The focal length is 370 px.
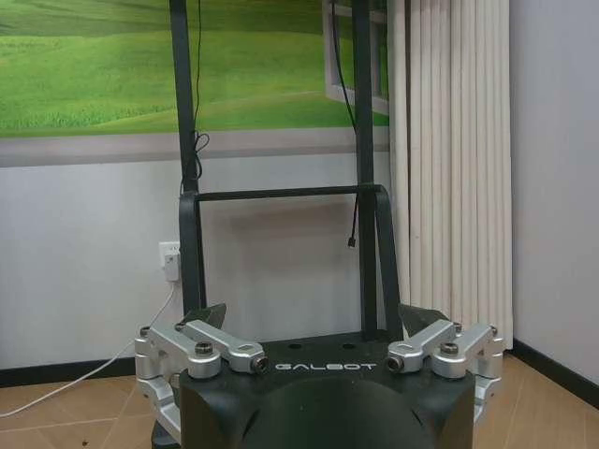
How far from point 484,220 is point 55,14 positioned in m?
1.402

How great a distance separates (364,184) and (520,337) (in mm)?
761

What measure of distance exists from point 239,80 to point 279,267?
60.6 cm

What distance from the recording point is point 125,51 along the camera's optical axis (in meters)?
1.076

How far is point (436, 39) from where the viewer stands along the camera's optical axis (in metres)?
1.046

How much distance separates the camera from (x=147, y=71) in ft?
3.576

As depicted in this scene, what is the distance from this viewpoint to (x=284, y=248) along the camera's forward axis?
3.960 ft

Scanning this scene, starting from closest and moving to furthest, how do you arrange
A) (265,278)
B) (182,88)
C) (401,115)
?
1. (182,88)
2. (401,115)
3. (265,278)

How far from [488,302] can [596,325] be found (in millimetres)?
277

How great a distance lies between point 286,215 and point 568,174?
0.793 metres

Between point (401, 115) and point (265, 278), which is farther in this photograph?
point (265, 278)

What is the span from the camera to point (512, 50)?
1096mm

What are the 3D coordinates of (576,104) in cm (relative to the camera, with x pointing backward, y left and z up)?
(-92.1, -71.5, 31.3)

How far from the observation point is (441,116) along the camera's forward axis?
3.517ft

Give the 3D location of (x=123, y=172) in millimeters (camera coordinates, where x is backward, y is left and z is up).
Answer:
(-1115, 526, 168)

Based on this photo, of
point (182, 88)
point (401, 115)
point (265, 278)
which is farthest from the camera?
point (265, 278)

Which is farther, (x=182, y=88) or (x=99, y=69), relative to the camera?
(x=99, y=69)

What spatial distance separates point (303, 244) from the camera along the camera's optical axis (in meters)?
1.213

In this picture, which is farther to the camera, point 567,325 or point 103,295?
point 103,295

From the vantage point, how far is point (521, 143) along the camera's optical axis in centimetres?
109.6

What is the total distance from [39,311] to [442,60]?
1435 millimetres

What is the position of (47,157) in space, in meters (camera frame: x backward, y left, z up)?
(-1.082, 0.738, 0.208)

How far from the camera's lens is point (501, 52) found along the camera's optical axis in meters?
1.066
